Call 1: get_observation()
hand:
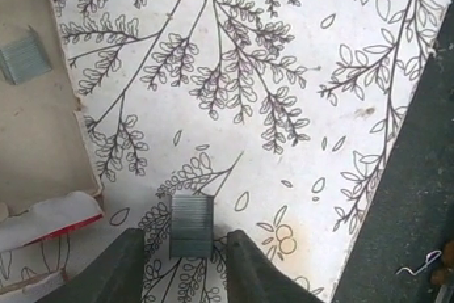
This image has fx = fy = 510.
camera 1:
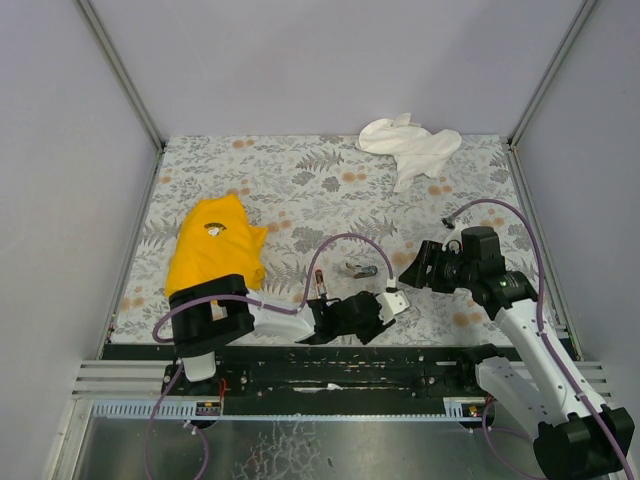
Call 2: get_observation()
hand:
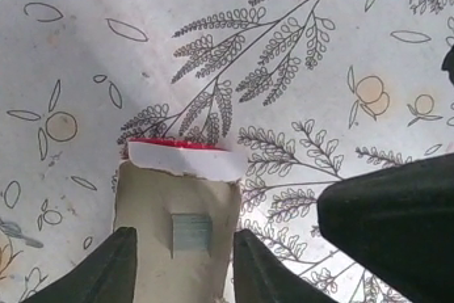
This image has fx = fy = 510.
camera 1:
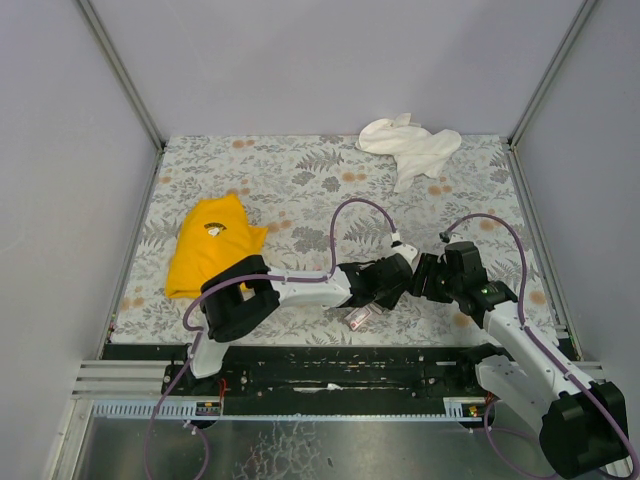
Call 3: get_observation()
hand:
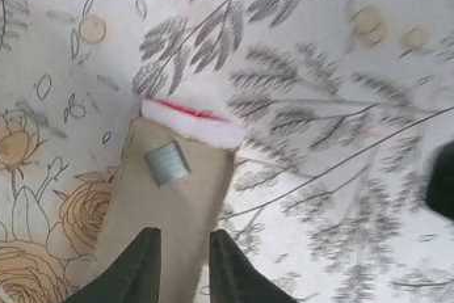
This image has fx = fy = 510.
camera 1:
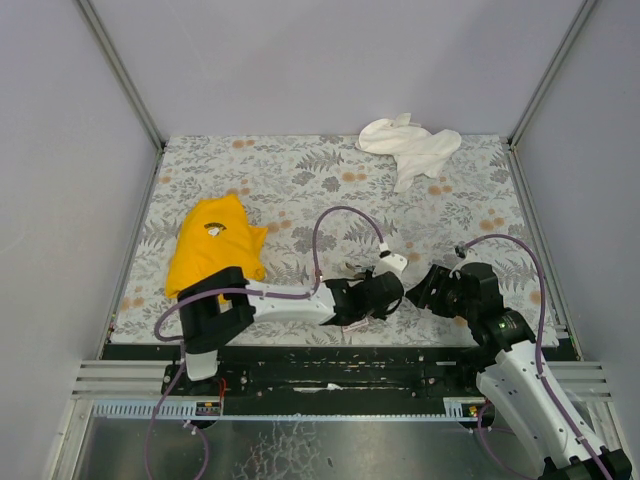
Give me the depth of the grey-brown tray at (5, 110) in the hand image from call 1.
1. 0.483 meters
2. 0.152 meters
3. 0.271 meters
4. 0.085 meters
2. 0.152 meters
